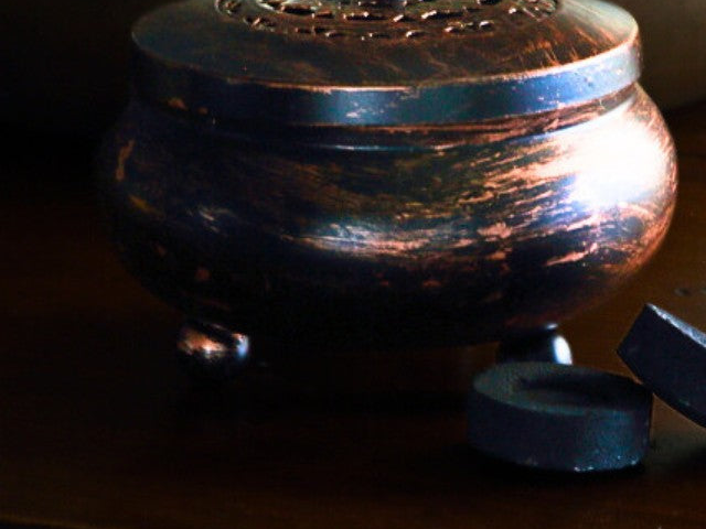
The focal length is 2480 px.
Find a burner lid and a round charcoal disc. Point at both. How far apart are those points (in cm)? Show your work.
Burner lid: at (384, 47), depth ≈ 47.1 cm
Round charcoal disc: at (559, 416), depth ≈ 46.1 cm
Offset in the image plane ≈ 7.7 cm
Depth offset = 47.1 - 46.1 = 1.0 cm
Total distance = √(offset in the image plane² + depth offset²) = √(7.7² + 1.0²) = 7.8 cm
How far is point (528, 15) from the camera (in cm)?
49.3
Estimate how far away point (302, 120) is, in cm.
46.0
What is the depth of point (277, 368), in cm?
51.7
